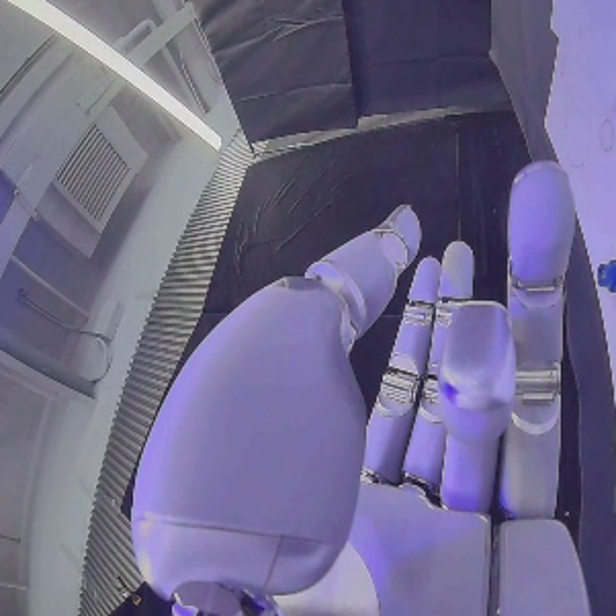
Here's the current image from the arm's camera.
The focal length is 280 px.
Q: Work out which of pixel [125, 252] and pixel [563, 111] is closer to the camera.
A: Pixel [563, 111].
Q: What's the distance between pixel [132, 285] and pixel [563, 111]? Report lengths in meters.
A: About 2.08 m.
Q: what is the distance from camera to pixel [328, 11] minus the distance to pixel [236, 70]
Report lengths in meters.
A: About -0.29 m.
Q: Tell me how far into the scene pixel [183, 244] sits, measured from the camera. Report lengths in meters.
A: About 1.58 m.
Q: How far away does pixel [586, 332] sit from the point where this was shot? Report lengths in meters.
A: About 0.20 m.
